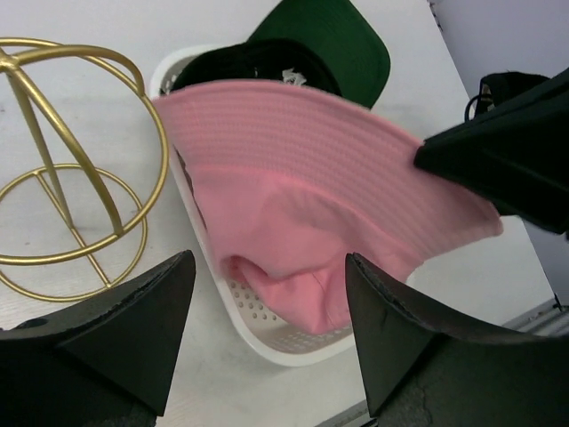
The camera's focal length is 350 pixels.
Q: If the green hat at [331, 27] slid straight away from the gripper, which way would it move across this image, right or left?
A: Right
Q: If someone wants the gripper to back off from the green hat at [331, 27], which way, left or right, should they move it in the camera's view?
A: Left
